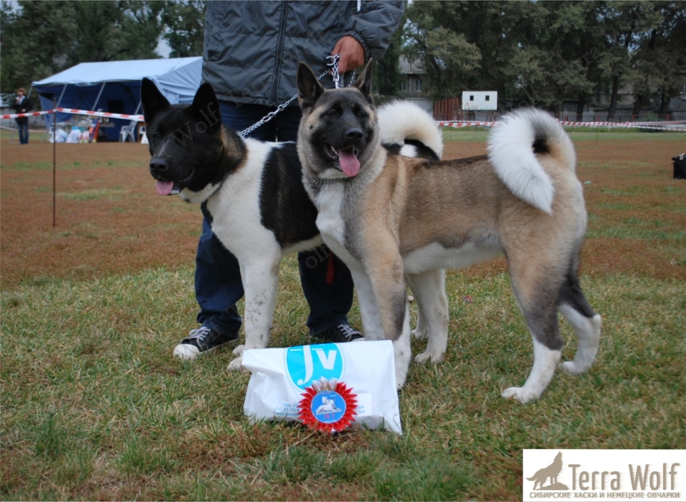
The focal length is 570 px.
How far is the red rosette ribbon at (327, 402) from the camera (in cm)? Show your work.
Edge pixels: (298, 406), (357, 406)
Physical span ~ 24.1 cm
Apparent span = 357 - 298 = 59 px
Distance from the camera = focal length * physical span / apparent span = 570 * 24.1 / 59 = 232.8 cm
